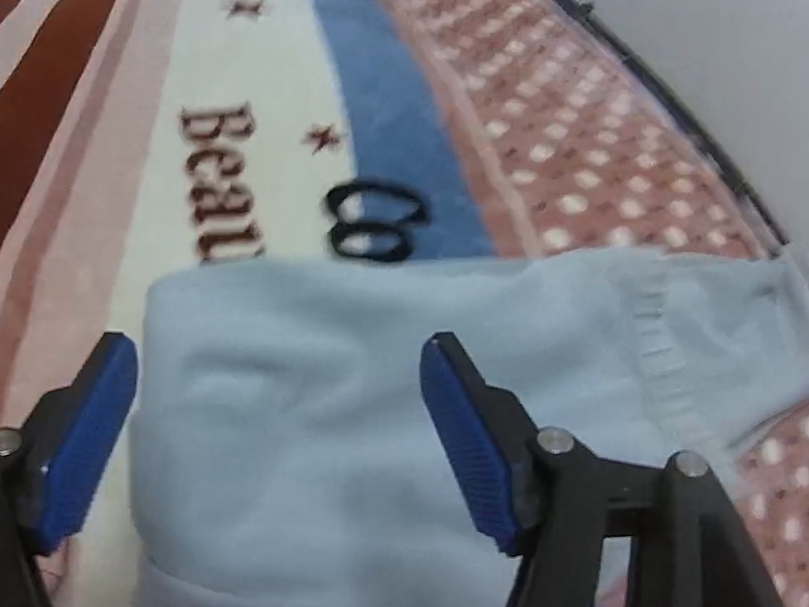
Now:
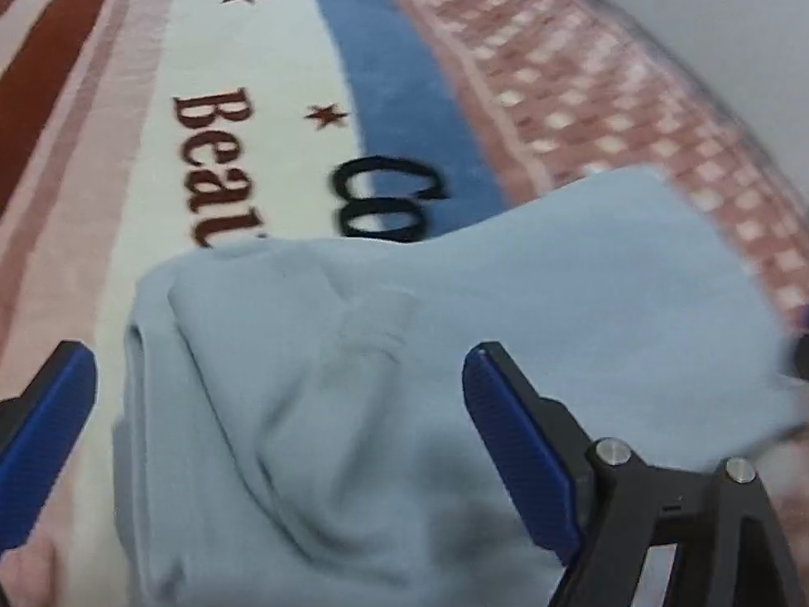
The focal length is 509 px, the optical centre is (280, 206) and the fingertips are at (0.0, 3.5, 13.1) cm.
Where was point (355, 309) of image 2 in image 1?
[348, 325]
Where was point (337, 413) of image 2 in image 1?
[329, 416]
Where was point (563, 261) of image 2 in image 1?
[532, 291]
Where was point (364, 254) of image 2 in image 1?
[355, 274]
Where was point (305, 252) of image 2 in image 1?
[303, 269]
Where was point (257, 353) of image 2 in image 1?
[260, 363]
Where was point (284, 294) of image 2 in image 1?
[284, 308]
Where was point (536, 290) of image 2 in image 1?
[506, 316]
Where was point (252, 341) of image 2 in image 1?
[256, 350]
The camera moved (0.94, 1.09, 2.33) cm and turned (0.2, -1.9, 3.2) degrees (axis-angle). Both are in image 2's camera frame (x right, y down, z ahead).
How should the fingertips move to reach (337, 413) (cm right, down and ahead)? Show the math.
Match in image 1: (329, 416)
Lens distortion: small
Without the rotation = (329, 416) rotated by (-0.2, 1.9, -3.2) degrees = (358, 415)
Parallax in x = 358 - 337 = 21 px
Pixels from centre = 358 - 280 = 78 px
Depth = (focal length * move right - pixels from centre * move ahead) / parallax = (509 * 0.94 - 78 * 2.33) / 21 = (478.46 - 181.74) / 21 = 296.72 / 21 = 14.1 cm
Right of the camera ≈ 1.7 cm
Down from the camera ≈ 6.1 cm
From the fingertips = (right, down, depth) - fingertips = (1.7, 6.1, 14.1) - (0.0, 3.5, 13.1) = (1.7, 2.6, 1.0) cm
Between the fingers? no
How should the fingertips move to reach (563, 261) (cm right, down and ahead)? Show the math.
Match in image 1: (532, 291)
Lens distortion: too large to triangulate
Depth ≈ 18.4 cm
Right of the camera ≈ 11.6 cm
Down from the camera ≈ 2.2 cm
From the fingertips = (right, down, depth) - fingertips = (11.6, 2.2, 18.4) - (0.0, 3.5, 13.1) = (11.6, -1.3, 5.3) cm
Between the fingers? no
